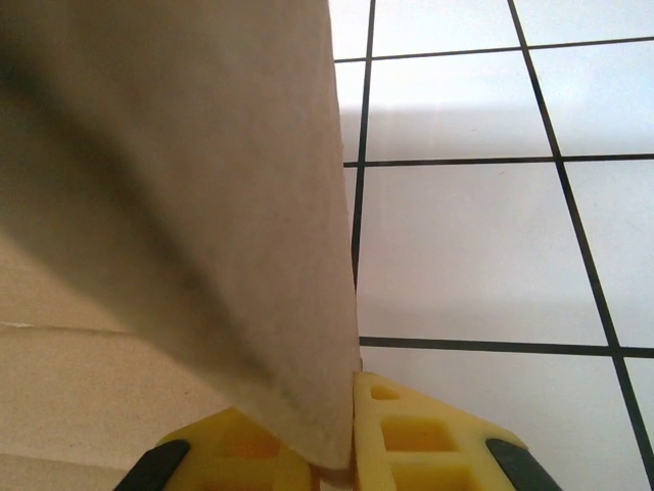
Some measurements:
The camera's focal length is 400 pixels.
<question>What's the distance from my viewpoint to pixel (569, 18)? (in cm)</question>
<answer>about 26.7 centimetres</answer>
<question>Which is closer: pixel (509, 57), pixel (632, 217)?</question>
<answer>pixel (632, 217)</answer>
<question>Guess how far pixel (511, 96) is from the lens. (in cm)</question>
<answer>about 23.3 centimetres</answer>
